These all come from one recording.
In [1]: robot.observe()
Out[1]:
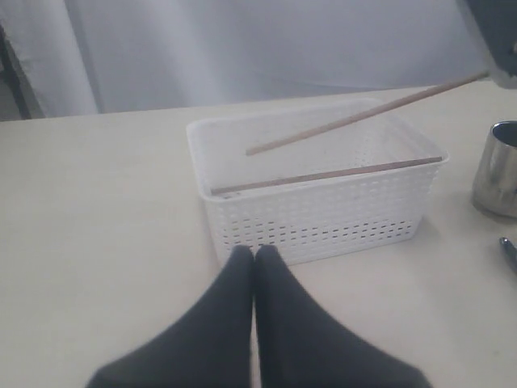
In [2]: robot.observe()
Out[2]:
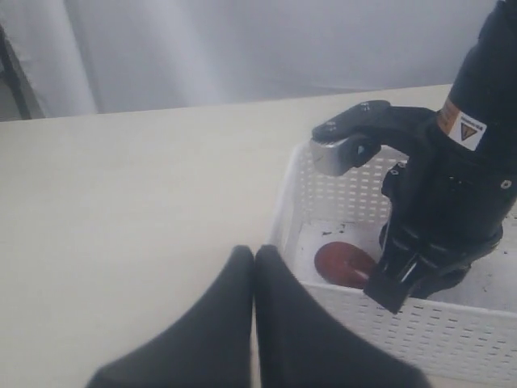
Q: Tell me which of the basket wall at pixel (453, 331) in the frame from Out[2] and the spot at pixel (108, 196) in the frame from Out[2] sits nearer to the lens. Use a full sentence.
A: Looking at the basket wall at pixel (453, 331) in the frame from Out[2] and the spot at pixel (108, 196) in the frame from Out[2], the camera sits closer to the basket wall at pixel (453, 331) in the frame from Out[2].
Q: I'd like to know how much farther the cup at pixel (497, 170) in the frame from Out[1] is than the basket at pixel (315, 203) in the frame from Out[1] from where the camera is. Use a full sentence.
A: The depth gap between the basket at pixel (315, 203) in the frame from Out[1] and the farther cup at pixel (497, 170) in the frame from Out[1] is 6.0 centimeters.
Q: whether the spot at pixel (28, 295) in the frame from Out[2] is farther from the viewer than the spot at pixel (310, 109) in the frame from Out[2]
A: No
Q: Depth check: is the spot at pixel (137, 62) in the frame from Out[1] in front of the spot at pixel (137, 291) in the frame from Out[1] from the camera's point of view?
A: No
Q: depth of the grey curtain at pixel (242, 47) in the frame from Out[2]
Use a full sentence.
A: Seen from the camera, the grey curtain at pixel (242, 47) in the frame from Out[2] lies at a depth of 86.4 centimeters.
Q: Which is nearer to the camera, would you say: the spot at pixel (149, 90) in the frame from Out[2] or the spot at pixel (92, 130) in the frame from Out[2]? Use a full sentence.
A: Of the two, the spot at pixel (149, 90) in the frame from Out[2] and the spot at pixel (92, 130) in the frame from Out[2], the one nearest the camera is the spot at pixel (92, 130) in the frame from Out[2].
